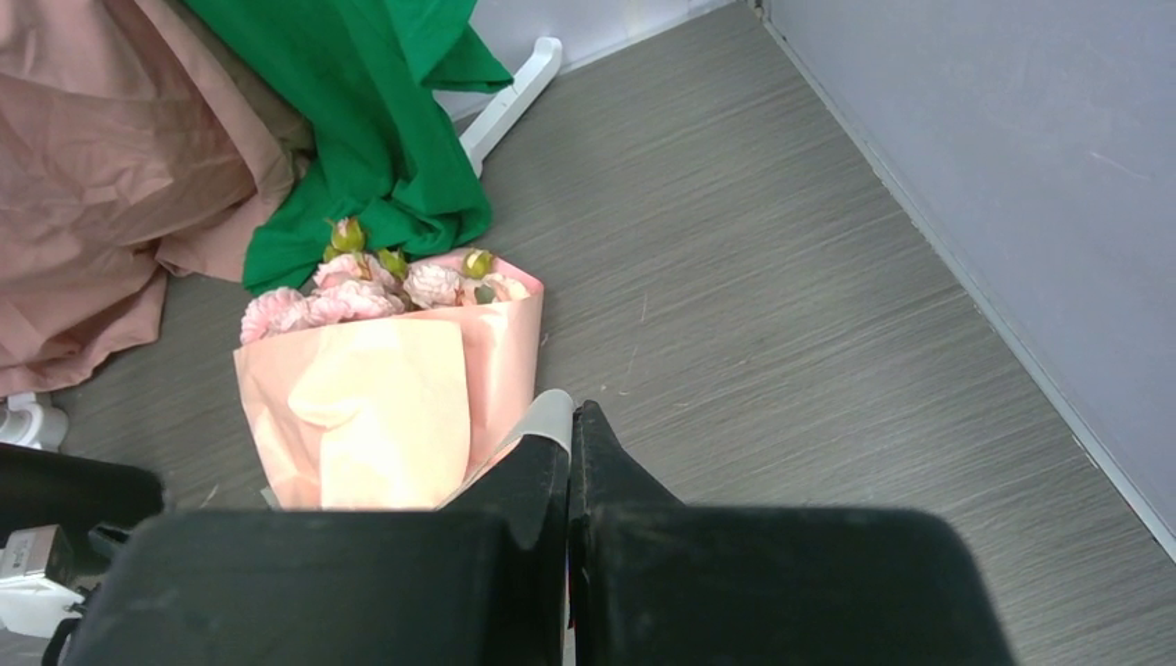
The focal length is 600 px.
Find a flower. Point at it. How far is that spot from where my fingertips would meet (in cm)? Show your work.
Where the fingertips would meet: pixel (568, 413), depth ≈ 14.9 cm
Flower: pixel (434, 280), depth ≈ 50.7 cm
Ahead = object depth - fingertip depth = 50.7 - 14.9 = 35.8 cm
Right of the fingertips ≈ -12.0 cm
Down from the fingertips ≈ -6.9 cm
Total distance = √(ahead² + right² + down²) = √(35.8² + (-12.0)² + (-6.9)²) = 38.4 cm
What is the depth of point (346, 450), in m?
0.458
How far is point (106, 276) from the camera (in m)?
0.594
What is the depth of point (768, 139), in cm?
56.9
